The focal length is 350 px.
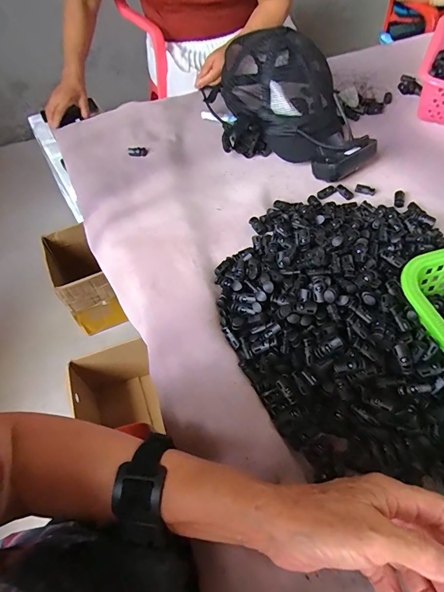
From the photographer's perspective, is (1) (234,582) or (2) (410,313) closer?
(1) (234,582)

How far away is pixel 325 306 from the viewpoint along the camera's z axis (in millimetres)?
343

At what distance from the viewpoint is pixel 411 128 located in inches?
24.48

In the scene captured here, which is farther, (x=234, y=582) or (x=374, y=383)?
(x=374, y=383)

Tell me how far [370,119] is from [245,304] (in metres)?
0.475

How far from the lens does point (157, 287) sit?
41.0cm

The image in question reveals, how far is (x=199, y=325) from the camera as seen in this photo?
1.212 feet

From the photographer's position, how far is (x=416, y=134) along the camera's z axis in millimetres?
615

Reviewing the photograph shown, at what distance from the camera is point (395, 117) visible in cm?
64.0

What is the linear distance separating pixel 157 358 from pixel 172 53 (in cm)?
90.0

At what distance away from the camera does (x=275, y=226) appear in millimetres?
442

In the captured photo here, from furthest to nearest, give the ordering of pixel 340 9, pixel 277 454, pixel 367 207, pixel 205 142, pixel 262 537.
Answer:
pixel 340 9
pixel 205 142
pixel 367 207
pixel 277 454
pixel 262 537

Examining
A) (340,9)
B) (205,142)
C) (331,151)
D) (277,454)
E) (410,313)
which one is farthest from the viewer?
(340,9)

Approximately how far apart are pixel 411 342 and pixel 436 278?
87 millimetres

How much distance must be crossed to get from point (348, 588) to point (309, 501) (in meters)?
0.102

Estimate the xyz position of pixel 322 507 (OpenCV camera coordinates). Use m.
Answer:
(0.062, 0.130, 0.215)

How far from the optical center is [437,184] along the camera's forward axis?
536 mm

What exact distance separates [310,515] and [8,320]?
111.1cm

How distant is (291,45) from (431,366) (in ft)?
1.590

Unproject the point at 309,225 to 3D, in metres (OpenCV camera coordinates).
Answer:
(0.105, -0.085, 0.426)

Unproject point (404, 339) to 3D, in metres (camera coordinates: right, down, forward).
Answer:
(0.169, 0.041, 0.328)

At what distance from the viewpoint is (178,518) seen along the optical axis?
0.240m

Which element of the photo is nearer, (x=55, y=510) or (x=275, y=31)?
(x=55, y=510)
